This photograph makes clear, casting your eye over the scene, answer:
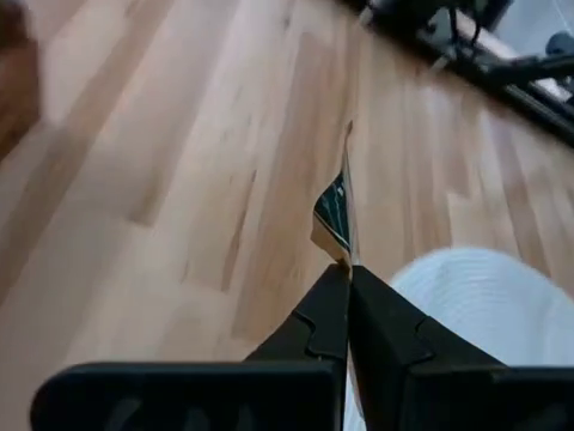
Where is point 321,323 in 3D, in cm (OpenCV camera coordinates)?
(0.6, 2.0, 7.0)

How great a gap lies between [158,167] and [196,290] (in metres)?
0.077

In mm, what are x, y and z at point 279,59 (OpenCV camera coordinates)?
(-6, -132, 331)

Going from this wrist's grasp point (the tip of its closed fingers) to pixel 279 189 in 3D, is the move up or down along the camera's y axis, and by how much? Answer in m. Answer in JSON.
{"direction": "up", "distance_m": 0.037}

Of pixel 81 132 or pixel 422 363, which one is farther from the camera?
pixel 81 132

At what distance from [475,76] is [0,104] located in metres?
0.480

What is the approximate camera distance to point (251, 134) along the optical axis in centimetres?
27.5

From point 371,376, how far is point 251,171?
196mm

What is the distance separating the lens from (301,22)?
0.374 m

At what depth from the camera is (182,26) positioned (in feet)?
0.973

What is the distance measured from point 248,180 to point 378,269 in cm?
10.8

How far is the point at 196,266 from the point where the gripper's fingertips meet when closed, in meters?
0.123

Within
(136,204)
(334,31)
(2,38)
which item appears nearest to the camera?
(2,38)

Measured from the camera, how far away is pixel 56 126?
8.51 inches

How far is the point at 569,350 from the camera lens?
312 millimetres

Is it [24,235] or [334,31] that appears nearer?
[24,235]

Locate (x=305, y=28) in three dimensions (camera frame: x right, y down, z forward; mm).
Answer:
(18, -180, 372)

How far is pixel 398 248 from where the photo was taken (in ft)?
0.932

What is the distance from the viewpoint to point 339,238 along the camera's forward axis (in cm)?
10.7

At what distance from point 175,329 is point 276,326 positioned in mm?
54

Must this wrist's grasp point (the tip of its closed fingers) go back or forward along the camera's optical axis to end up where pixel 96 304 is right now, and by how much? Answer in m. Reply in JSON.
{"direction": "forward", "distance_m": 0.074}

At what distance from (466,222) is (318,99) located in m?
0.171

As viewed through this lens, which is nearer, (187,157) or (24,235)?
(24,235)

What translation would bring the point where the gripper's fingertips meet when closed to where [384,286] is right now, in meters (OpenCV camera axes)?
(0.004, -0.003, -0.019)

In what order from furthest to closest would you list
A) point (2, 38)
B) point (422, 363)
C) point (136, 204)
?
point (136, 204), point (2, 38), point (422, 363)

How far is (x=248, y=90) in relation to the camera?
29.5 cm

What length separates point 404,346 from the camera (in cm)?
6.2
